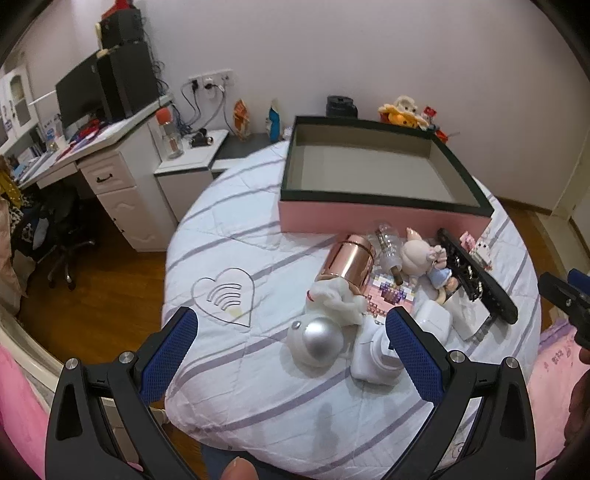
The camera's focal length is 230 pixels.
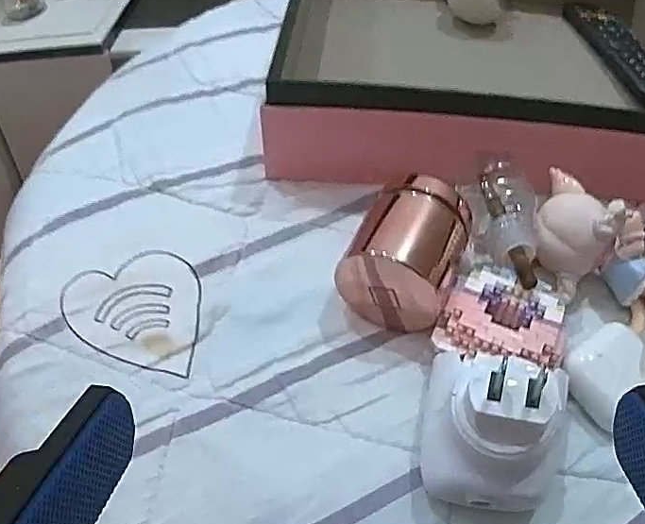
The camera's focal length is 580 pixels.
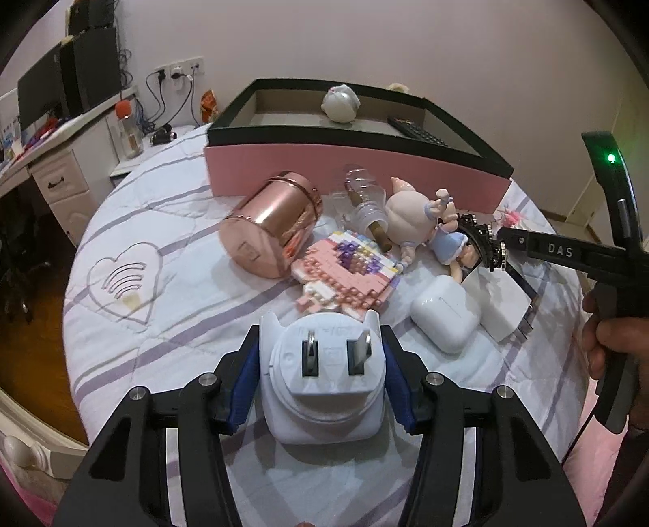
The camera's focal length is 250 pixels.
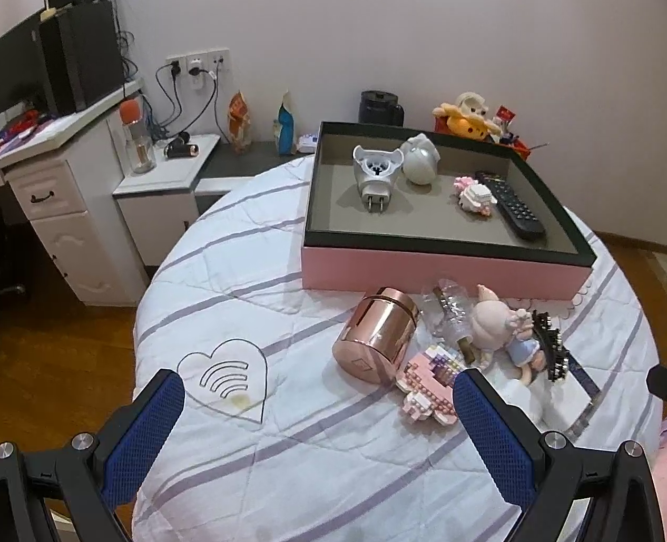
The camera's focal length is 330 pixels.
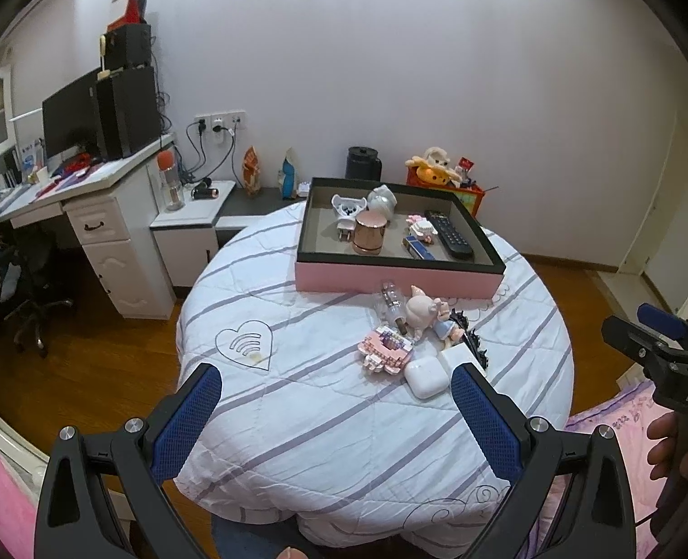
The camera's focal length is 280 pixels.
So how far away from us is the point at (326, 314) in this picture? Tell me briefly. 328 mm or so.
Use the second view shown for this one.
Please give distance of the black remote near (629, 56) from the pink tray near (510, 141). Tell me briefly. approx 180 mm
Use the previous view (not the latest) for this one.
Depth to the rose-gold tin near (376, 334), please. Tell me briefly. Somewhere near 198 mm.
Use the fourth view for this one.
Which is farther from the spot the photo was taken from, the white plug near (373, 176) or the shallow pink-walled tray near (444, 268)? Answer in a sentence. The white plug is the farther one.
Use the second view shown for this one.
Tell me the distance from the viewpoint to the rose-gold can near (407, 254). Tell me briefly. 223 mm.
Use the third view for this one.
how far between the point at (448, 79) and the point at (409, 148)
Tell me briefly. Around 1270 mm, point to point.
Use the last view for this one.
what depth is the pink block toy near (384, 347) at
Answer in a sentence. I'd say 277 mm.
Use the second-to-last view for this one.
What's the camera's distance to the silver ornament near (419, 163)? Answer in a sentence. The depth is 367 mm.
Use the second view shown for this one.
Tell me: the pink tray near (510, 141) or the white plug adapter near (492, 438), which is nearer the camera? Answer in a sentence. The white plug adapter is the nearer one.
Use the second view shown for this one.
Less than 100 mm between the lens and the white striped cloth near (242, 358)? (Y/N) N.
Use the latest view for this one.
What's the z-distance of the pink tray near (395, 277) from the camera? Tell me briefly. 343 mm or so.
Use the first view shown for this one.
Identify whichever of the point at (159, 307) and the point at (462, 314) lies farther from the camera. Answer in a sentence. The point at (159, 307) is deeper.
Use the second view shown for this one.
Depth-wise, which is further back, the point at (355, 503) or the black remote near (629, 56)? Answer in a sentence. The black remote near (629, 56) is the farther one.
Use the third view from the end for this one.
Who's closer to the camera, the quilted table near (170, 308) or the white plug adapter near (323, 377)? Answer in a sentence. That's the white plug adapter.
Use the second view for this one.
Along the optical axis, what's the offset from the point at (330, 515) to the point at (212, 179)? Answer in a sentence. It's 106 mm deeper.
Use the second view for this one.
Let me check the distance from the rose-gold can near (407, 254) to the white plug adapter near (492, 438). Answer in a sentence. They're about 80 mm apart.
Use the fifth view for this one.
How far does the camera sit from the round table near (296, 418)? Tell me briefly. Roughly 231 mm from the viewpoint.
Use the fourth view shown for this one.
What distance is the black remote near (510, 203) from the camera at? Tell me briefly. 360 mm or so.
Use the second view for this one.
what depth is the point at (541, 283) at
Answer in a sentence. I'd estimate 239 mm.
